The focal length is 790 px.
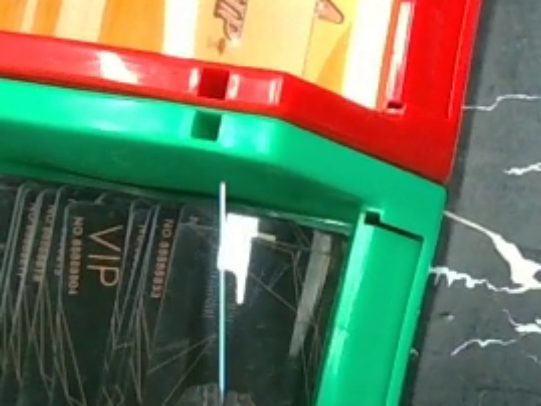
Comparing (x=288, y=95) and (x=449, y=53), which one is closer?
(x=288, y=95)

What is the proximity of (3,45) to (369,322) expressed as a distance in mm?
119

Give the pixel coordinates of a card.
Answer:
[228,256]

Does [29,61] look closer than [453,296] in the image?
Yes

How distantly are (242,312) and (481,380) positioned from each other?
0.077 metres

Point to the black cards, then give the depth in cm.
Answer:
(67, 330), 24.9 cm

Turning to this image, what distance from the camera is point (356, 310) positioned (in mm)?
210

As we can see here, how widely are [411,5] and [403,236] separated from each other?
6.1cm

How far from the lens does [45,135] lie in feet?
0.678

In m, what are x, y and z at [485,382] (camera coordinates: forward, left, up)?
(0.241, -0.066, -0.056)

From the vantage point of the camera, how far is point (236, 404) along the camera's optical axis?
0.418 ft

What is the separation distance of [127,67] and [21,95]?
0.029 m

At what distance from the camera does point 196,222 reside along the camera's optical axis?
247mm

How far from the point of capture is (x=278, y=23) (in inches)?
10.34

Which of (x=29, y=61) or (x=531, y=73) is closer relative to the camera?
(x=29, y=61)

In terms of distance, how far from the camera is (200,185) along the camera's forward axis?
239 millimetres

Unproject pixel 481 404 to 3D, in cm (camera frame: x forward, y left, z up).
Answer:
(24.1, -6.5, -6.2)

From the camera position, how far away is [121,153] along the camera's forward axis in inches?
8.31

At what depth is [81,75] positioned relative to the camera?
19.6 cm
